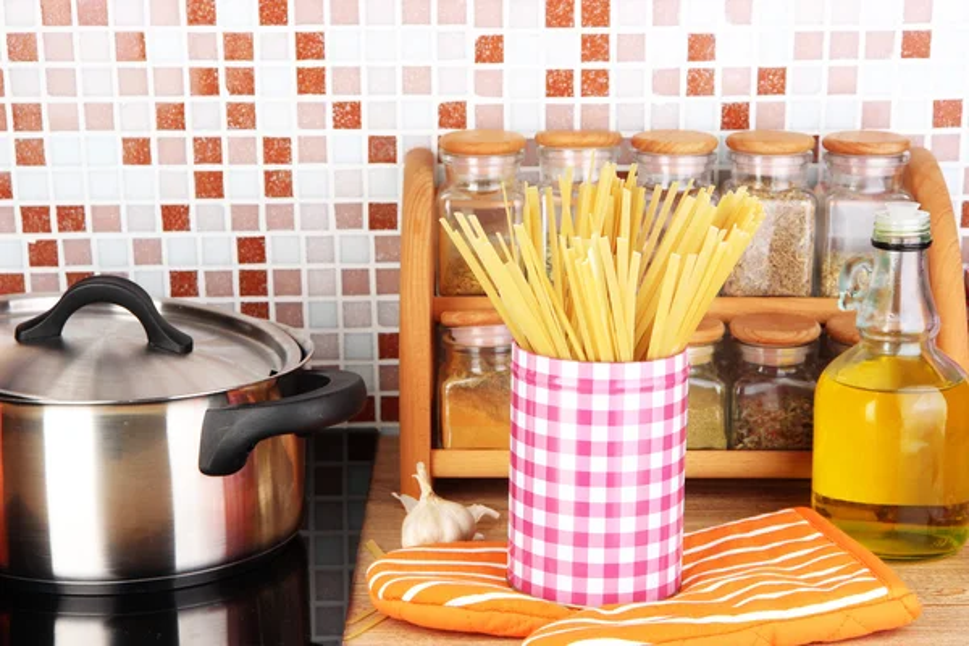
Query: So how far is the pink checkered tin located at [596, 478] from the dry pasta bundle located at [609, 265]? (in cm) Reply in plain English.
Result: Straight-line distance, the pink checkered tin located at [596, 478] to the dry pasta bundle located at [609, 265]: 12.0 centimetres.
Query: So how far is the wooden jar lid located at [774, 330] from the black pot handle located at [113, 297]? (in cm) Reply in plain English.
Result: Straight-line distance, the wooden jar lid located at [774, 330] to the black pot handle located at [113, 297]: 40.2 centimetres.
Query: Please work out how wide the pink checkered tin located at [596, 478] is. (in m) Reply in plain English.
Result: For the pink checkered tin located at [596, 478], the width is 0.092 metres.
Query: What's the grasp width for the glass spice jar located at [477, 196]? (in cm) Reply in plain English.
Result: In reality, the glass spice jar located at [477, 196] is 5.3 centimetres wide.
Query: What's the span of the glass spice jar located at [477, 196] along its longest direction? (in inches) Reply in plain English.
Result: The overall length of the glass spice jar located at [477, 196] works out to 4.3 inches.
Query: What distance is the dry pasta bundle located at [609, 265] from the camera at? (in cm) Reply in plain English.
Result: In camera coordinates, the dry pasta bundle located at [609, 265] has a depth of 107.6 centimetres.
